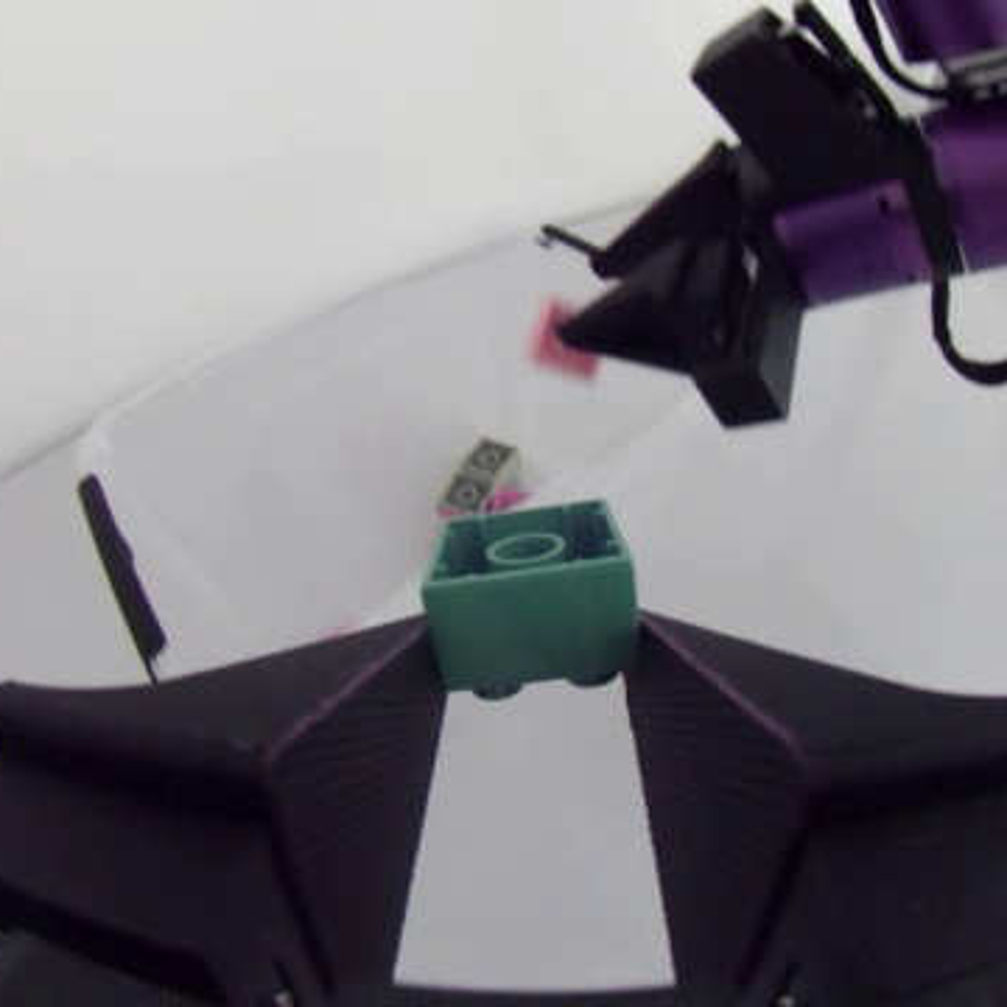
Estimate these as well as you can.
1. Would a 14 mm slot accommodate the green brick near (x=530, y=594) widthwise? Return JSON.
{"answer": false}
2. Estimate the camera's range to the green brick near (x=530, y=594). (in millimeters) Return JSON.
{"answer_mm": 93}
